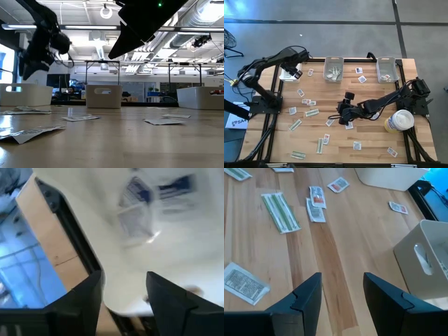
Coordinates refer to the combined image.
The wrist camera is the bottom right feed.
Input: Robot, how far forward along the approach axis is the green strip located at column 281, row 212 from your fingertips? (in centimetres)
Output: Estimated 18.5 cm.
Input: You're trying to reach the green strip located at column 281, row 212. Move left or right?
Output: I'm going with left.
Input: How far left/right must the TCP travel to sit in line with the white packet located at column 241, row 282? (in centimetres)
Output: 12.9 cm to the left to line up with the white packet located at column 241, row 282.
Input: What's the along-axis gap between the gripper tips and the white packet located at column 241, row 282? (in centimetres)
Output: Something like 7.4 cm.
